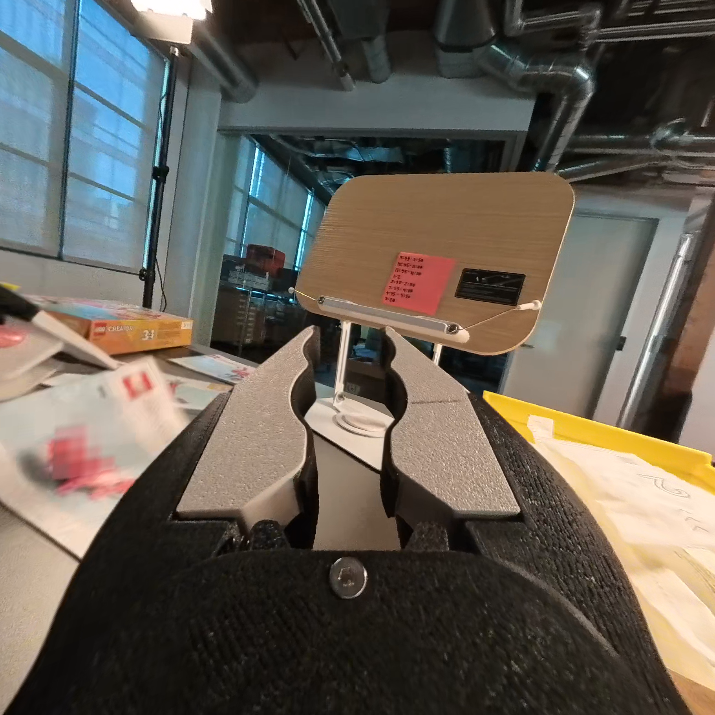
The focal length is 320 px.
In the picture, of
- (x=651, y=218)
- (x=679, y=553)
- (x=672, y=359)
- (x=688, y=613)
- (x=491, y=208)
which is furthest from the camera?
(x=651, y=218)

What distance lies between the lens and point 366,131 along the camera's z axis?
9.231 feet

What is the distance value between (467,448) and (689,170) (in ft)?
14.744

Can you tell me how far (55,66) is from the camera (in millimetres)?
2300

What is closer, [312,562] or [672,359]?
[312,562]

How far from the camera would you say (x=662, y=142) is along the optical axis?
2341 millimetres

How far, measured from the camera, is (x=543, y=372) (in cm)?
369.5

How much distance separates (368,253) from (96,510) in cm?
40.8

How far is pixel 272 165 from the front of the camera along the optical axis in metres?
4.659

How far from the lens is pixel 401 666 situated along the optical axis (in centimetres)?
4.2

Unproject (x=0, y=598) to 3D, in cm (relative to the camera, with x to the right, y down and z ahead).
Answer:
(-16.4, 11.0, 14.1)

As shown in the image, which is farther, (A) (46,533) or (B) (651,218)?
(B) (651,218)

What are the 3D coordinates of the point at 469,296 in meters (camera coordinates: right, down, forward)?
(0.134, -0.074, 0.384)

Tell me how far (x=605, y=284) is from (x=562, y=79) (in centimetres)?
211.8

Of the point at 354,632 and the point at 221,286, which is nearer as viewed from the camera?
the point at 354,632

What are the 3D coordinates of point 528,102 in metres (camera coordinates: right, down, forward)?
(1.258, -1.882, 2.368)

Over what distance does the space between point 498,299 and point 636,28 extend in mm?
2933

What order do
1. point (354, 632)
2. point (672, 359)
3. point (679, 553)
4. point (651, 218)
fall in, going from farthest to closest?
point (651, 218)
point (672, 359)
point (679, 553)
point (354, 632)

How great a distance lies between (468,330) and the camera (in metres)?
0.372

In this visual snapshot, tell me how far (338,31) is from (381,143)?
117.8 cm

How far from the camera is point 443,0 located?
6.692 feet

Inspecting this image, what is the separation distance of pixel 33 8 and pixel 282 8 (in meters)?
1.729

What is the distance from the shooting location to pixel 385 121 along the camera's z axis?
271.0 centimetres
